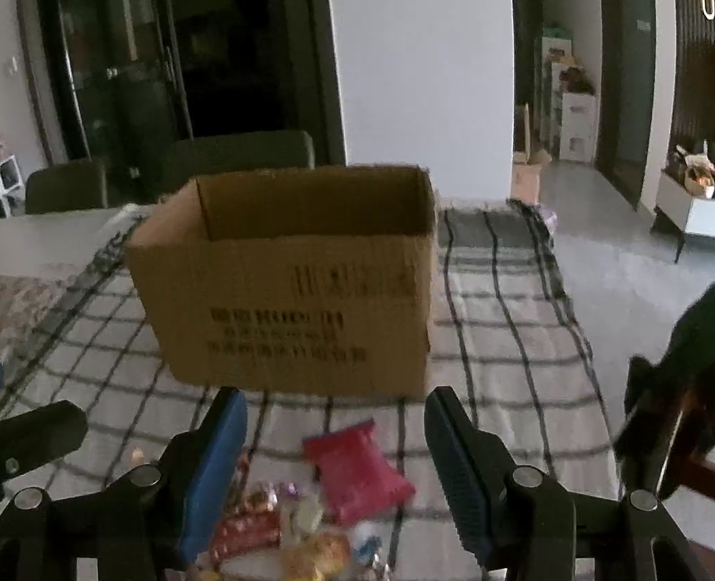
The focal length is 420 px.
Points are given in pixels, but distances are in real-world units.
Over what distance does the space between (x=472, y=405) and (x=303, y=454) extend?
13.9cm

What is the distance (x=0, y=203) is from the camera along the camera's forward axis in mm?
1591

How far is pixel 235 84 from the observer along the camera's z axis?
1496 millimetres

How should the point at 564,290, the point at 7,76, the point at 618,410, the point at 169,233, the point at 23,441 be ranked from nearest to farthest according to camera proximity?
1. the point at 23,441
2. the point at 169,233
3. the point at 564,290
4. the point at 618,410
5. the point at 7,76

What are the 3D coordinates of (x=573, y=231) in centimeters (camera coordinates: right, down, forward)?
(119.9, -31.9, 209.6)

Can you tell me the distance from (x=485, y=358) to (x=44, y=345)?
0.509m

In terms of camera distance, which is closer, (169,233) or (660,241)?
(169,233)

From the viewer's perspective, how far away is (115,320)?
45.5cm

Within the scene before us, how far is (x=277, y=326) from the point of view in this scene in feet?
0.986

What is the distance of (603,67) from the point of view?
99.32 inches

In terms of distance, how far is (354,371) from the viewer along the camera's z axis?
1.048ft

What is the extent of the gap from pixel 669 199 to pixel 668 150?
1.011ft

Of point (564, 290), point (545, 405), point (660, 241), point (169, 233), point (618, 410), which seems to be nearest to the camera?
point (545, 405)

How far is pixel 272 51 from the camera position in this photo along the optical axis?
143.7 centimetres

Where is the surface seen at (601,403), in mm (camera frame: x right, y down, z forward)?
(205, 95, 299)

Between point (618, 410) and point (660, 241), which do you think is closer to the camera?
point (618, 410)

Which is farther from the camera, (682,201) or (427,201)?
(682,201)

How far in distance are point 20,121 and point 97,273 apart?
1839 mm

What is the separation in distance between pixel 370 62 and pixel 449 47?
264mm

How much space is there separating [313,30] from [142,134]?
0.926 meters

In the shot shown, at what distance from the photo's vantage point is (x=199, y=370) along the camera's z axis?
346 mm

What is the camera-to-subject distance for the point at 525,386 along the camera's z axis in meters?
0.332

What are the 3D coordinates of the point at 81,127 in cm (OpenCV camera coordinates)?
(-134.1, -79.8, 161.8)
